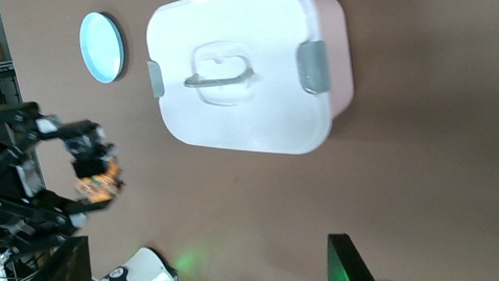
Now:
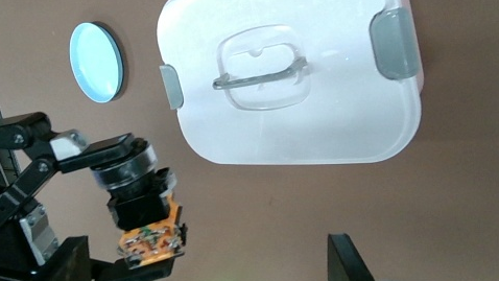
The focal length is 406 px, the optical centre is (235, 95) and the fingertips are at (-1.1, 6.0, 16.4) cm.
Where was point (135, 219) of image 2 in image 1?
[86, 173]
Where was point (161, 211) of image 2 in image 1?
[102, 169]
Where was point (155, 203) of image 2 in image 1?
[99, 163]
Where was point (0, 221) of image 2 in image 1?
[5, 167]
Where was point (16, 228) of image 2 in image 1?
[14, 171]
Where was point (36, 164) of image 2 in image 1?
[27, 134]
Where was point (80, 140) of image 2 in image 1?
[57, 122]
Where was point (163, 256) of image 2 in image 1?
[105, 198]
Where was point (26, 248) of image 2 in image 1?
[20, 184]
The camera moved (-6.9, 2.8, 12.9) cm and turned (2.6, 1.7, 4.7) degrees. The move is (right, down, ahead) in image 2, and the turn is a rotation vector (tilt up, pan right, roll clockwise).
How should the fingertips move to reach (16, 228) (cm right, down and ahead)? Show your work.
Same point in image 1: (14, 171)
Lens distortion: too large to triangulate
Depth by eye: about 20.8 cm
Right of the camera: about -11.4 cm
Down from the camera: about 6.9 cm
From the fingertips = (right, down, depth) - fingertips = (-11.4, 6.9, 20.8) - (-1.1, 6.0, 16.4) = (-10.3, 0.9, 4.4) cm
Between the fingers? no
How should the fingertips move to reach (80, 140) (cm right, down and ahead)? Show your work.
Same point in image 1: (57, 122)
Lens distortion: too large to triangulate
Depth by eye: about 21.4 cm
Right of the camera = (x - centre x) * depth / focal length = (80 - 235) * 21.4 / 406 = -8.2 cm
Down from the camera = (y - centre y) * depth / focal length = (140 - 95) * 21.4 / 406 = 2.4 cm
From the fingertips = (right, down, depth) - fingertips = (-8.2, 2.4, 21.4) - (-1.1, 6.0, 16.4) = (-7.1, -3.6, 5.0) cm
Between the fingers? no
